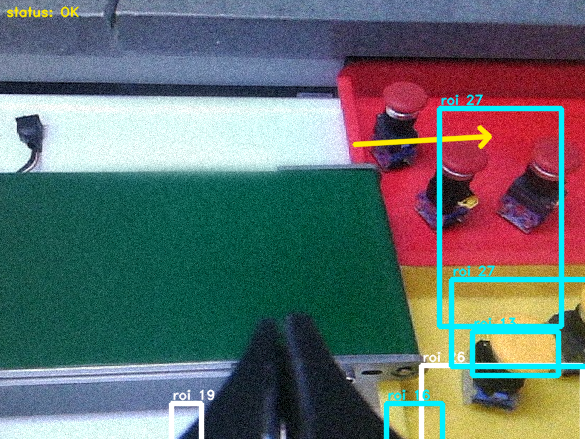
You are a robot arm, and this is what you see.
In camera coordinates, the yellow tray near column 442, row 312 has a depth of 39.8 cm.
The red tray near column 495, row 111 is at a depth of 55.1 cm.
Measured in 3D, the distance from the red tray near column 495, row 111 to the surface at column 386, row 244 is 27.9 cm.
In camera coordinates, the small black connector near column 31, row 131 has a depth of 48.1 cm.
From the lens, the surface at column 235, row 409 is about 7.7 cm away.
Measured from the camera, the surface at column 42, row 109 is 52.0 cm away.
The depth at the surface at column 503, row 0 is 51.2 cm.
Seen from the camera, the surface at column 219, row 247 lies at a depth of 34.5 cm.
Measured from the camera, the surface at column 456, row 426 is 34.6 cm away.
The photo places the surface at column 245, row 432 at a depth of 7.1 cm.
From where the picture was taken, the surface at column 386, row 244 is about 35.3 cm away.
